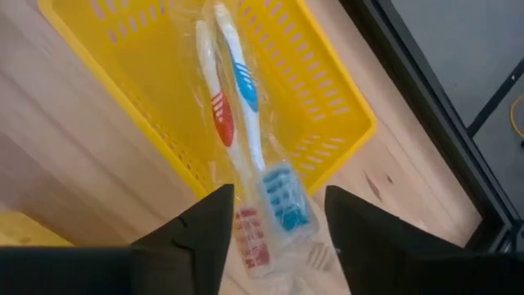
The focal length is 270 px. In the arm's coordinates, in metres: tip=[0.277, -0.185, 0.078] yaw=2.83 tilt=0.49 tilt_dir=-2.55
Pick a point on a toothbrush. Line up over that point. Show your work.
Toothbrush: pixel (250, 234)
Where the gripper would land: (264, 186)
Error right in the picture ~ -0.008 m
Error up in the picture ~ -0.023 m
Picture right, in the arm's axes = (cos(yaw), sin(yaw)) = (cos(2.83), sin(2.83)) = (-0.952, 0.307)
Picture up, in the arm's axes = (-sin(yaw), cos(yaw)) = (-0.307, -0.952)
Move = error right * picture right + error up * picture up = -0.008 * (-0.952, 0.307) + (-0.023) * (-0.307, -0.952) = (0.015, 0.019) m
Target = tip + move = (0.277, -0.185) + (0.015, 0.019) = (0.292, -0.166) m
Length of the move = sqrt(0.015**2 + 0.019**2) = 0.024 m
Already lined up (within 0.02 m)? 0.024 >= 0.02, so no
